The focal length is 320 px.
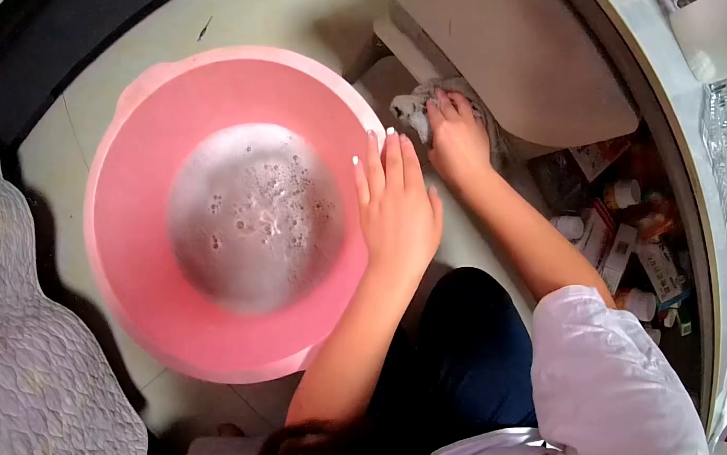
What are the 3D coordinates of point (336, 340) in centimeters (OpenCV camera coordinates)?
(-2.6, 10.7, 29.2)

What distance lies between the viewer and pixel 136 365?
467 mm

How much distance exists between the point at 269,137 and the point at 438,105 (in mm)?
272

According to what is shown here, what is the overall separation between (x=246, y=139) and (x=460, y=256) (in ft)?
1.360

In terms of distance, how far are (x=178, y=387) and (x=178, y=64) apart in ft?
1.784

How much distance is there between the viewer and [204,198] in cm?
47.2

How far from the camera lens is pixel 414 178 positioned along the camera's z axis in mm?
306

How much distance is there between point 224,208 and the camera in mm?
479

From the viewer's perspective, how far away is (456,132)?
355mm

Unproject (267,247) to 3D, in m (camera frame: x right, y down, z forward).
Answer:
(-0.154, 0.032, 0.498)

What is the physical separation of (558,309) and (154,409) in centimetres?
71.0

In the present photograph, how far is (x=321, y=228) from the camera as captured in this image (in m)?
0.508

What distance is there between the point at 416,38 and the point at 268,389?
63.4cm

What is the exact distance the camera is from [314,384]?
283 mm

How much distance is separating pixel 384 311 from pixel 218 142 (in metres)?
0.387

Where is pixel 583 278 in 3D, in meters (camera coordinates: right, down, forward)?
(0.230, 0.054, 0.275)

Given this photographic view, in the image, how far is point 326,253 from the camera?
0.514 metres

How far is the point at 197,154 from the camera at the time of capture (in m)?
0.467
